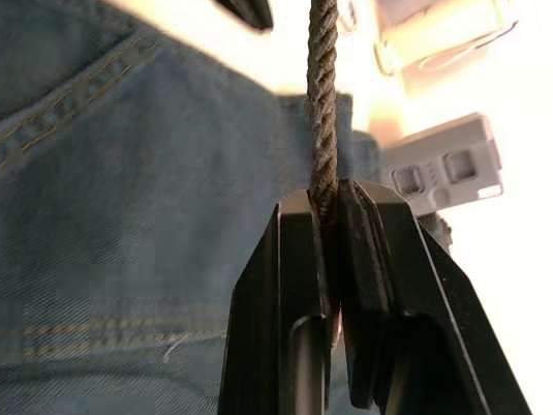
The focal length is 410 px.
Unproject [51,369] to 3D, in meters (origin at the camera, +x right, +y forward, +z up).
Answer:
(-0.075, 0.136, -0.054)

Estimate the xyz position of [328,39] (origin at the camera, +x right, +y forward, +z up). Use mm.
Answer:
(11, 83, 34)

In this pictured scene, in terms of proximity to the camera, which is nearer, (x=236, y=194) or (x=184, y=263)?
(x=184, y=263)

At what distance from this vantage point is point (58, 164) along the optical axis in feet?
0.506

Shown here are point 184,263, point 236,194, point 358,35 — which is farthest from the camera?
point 358,35

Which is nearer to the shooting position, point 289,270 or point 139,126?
point 289,270

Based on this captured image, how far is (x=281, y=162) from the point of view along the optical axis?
299 millimetres

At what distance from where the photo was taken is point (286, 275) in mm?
63

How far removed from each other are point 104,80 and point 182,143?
0.047 metres

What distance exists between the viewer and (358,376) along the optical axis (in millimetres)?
66

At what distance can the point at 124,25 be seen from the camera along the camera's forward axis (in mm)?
204

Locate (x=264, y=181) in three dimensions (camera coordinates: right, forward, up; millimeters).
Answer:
(-8, 271, 17)

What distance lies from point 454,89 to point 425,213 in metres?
0.340

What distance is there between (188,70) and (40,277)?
5.71 inches

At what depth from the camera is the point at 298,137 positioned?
327 mm

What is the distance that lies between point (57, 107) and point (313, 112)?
0.399 ft

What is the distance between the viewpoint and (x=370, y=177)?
16.40 inches

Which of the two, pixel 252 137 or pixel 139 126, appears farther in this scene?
pixel 252 137

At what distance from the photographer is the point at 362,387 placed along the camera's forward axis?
2.62 inches

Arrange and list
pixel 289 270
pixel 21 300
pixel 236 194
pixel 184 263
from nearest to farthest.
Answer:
pixel 289 270, pixel 21 300, pixel 184 263, pixel 236 194

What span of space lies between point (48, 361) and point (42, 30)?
128 millimetres

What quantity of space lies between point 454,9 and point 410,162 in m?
0.307

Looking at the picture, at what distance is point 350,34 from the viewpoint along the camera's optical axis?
579 millimetres
